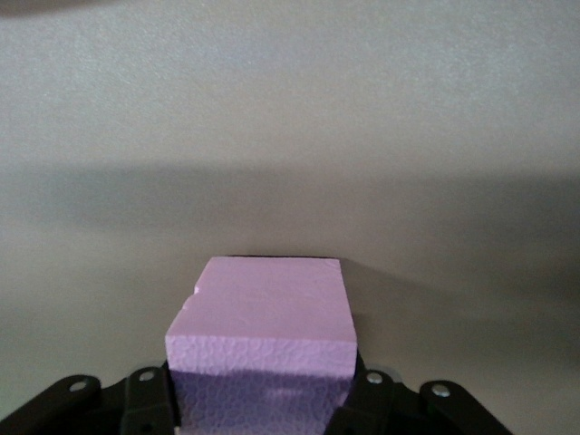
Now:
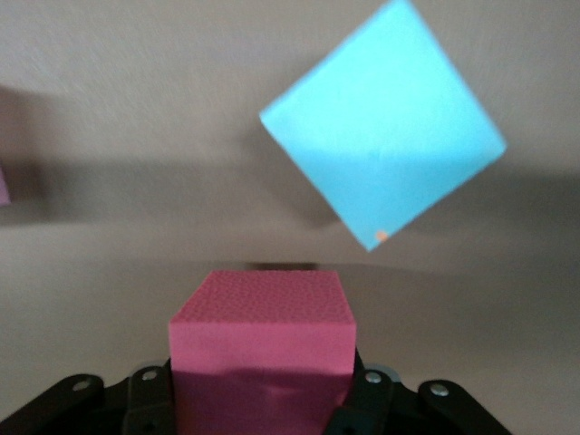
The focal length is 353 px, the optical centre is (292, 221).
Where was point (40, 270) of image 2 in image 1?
[76, 71]
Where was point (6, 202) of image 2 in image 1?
out of view
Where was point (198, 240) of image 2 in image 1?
[277, 16]
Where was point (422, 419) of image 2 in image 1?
on the gripper
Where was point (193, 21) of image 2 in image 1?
out of view
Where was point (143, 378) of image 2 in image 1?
on the gripper
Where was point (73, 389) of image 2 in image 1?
on the gripper
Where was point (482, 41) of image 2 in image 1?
out of view
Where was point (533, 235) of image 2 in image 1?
out of view
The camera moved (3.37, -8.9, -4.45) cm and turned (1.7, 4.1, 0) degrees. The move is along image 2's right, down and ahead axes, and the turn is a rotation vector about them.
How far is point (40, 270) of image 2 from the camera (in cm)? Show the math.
Match in image 1: (76, 71)
Lens distortion: small
With the camera's turn undone = (76, 71) rotated by (-1.7, -4.1, 0) degrees = (43, 76)
Parallax in y = 76 - 270 = -194 px
Pixels from centre = 76 - 221 = -145 px
Depth = (focal length * move down - pixels from centre * move ahead) / parallax = (353 * (-8.9) - (-145) * (-4.45)) / (-194) = (-3141.7 - 645.25) / (-194) = -3786.95 / (-194) = 19.5 cm
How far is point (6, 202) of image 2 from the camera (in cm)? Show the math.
Match in image 1: out of view, so can't triangulate
Estimated depth ~ 18.1 cm
